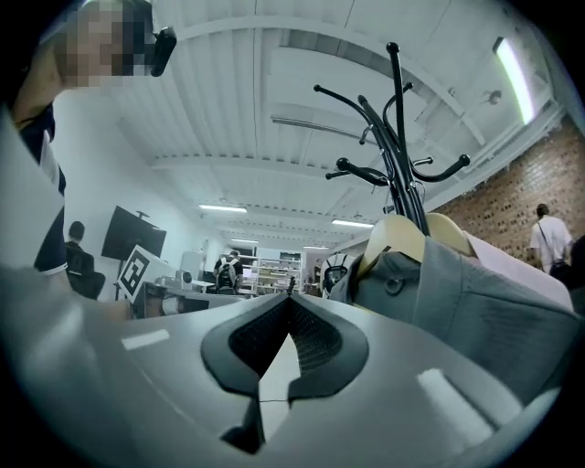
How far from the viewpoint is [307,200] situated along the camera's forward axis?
3218 millimetres

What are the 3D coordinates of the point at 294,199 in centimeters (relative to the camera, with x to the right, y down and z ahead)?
(8.5, -69.8, 320.8)

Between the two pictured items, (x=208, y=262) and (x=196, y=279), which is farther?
(x=208, y=262)

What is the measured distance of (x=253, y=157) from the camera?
81.29 inches

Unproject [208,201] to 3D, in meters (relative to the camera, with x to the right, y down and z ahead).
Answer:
(-2.241, -0.755, 3.404)

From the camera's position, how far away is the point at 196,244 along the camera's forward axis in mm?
3808

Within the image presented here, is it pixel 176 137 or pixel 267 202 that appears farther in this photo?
pixel 267 202

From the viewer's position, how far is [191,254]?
10.795 feet

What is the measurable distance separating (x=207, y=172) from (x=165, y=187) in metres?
1.157

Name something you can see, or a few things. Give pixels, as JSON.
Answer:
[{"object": "hanger", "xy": [402, 240]}]

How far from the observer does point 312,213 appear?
3.814m

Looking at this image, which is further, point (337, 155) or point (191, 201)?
point (191, 201)

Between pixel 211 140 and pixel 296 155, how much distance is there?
4.347ft

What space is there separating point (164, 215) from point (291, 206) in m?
3.047

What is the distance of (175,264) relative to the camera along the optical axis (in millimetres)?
2889

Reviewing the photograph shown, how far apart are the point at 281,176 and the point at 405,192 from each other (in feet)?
8.131

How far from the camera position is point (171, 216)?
2.661m

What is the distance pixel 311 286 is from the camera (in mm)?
2217
